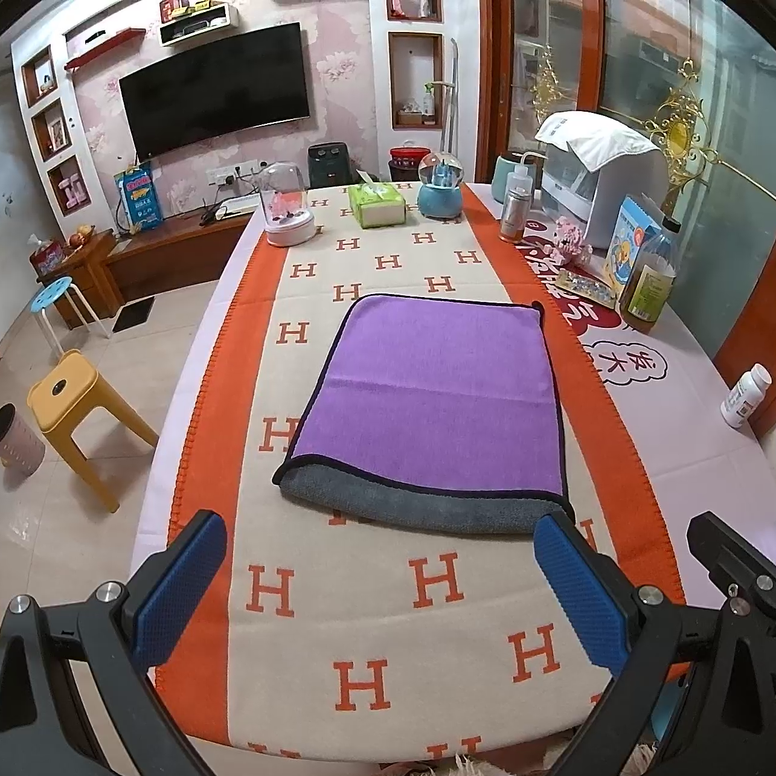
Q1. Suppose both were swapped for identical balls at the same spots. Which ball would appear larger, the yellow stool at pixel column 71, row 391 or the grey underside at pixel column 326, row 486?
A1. the grey underside

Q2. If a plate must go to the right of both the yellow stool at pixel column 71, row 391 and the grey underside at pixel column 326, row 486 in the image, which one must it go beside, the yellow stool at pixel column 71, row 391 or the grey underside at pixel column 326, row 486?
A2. the grey underside

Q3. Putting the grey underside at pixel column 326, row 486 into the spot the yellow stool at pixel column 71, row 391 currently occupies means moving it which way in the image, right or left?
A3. left

